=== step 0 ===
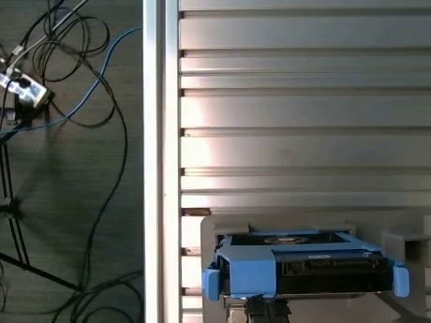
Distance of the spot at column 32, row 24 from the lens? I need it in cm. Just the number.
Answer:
129.4
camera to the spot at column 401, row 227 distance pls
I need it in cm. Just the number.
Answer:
34.8
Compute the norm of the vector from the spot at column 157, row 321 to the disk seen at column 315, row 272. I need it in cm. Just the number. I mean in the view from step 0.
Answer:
21.7
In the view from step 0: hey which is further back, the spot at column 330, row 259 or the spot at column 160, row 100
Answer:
spot at column 160, row 100
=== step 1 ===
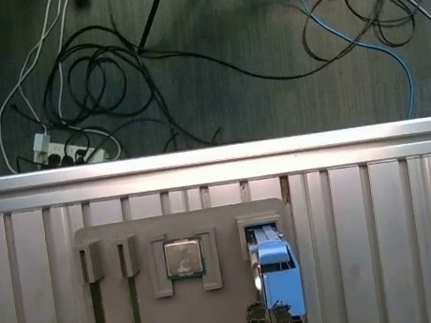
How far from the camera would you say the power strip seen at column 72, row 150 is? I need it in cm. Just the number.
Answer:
120.8
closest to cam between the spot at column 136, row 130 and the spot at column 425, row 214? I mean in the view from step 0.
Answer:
spot at column 425, row 214
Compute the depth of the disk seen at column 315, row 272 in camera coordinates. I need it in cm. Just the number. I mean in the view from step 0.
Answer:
20.7
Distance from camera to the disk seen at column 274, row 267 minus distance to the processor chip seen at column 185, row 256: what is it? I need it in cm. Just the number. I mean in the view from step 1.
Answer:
-14.0
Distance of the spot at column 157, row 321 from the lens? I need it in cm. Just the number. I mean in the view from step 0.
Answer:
36.5
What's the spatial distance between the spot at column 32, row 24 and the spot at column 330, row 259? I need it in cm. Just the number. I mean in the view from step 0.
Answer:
137.5
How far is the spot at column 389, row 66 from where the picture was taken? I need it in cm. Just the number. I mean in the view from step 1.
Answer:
119.5
